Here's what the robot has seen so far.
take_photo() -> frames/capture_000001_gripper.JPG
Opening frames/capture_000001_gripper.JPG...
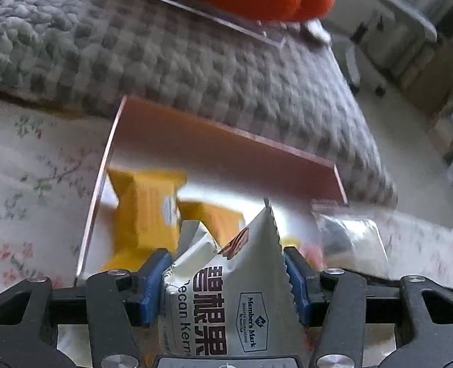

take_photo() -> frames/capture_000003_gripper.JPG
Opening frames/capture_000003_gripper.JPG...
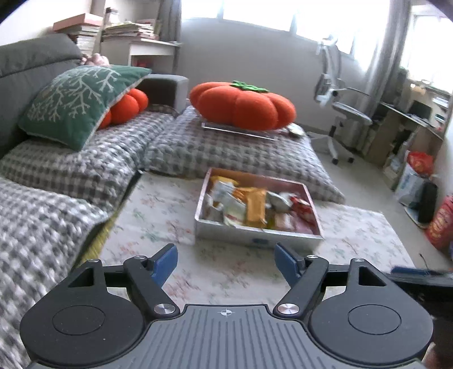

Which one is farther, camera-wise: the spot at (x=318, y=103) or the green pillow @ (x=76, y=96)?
the spot at (x=318, y=103)
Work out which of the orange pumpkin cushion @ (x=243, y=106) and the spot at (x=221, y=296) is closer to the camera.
the spot at (x=221, y=296)
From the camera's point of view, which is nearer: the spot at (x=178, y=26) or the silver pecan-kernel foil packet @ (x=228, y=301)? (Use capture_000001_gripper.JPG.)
the silver pecan-kernel foil packet @ (x=228, y=301)
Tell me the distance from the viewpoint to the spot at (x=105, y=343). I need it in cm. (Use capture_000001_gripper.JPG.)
6.7 cm
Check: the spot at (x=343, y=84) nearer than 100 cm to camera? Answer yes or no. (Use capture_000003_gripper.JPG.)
no
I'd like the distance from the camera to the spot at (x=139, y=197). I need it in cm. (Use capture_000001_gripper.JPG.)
27.6 cm
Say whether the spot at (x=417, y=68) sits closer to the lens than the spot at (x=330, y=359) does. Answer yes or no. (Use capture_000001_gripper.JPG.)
no
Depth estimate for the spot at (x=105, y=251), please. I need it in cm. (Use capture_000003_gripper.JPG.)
32.5 cm
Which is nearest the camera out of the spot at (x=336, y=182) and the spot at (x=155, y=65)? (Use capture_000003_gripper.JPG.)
the spot at (x=336, y=182)
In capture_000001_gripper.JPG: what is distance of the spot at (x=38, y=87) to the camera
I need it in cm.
32.7 cm
